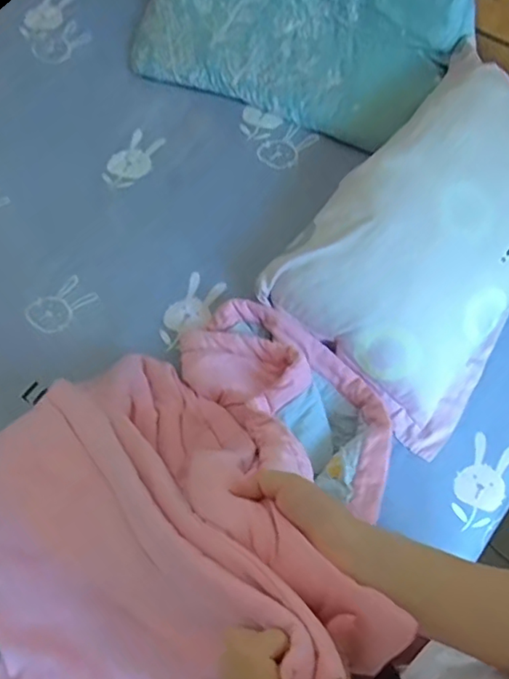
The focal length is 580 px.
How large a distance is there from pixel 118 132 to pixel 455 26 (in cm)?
68.8

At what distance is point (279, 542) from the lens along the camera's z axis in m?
0.353

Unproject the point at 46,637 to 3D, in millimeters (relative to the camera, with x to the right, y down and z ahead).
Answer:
(-242, 347, 639)

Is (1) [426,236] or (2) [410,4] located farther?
(2) [410,4]

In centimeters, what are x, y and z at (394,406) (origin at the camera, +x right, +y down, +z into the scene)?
(23.2, 11.2, 93.4)

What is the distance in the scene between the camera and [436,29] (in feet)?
3.726

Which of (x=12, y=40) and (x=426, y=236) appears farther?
(x=12, y=40)

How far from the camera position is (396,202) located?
963mm

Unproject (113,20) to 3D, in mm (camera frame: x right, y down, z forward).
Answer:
(-292, -662, 1354)

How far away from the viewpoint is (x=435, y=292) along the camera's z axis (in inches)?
36.80

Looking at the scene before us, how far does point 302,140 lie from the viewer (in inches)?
47.96

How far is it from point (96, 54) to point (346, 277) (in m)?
0.802

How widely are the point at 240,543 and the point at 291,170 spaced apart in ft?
3.198

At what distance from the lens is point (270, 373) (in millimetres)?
951

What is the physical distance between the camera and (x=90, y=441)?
2.172 feet

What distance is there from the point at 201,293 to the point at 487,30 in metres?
0.722

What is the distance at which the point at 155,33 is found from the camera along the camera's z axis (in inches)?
50.91

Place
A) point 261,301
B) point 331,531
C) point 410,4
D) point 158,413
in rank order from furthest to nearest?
1. point 410,4
2. point 261,301
3. point 158,413
4. point 331,531

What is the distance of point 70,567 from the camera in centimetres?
58.5

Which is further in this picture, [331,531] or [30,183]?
[30,183]

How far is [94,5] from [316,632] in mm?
1422

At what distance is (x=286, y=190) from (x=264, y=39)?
31.0 cm

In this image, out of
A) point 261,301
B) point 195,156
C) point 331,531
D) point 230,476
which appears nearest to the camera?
point 331,531
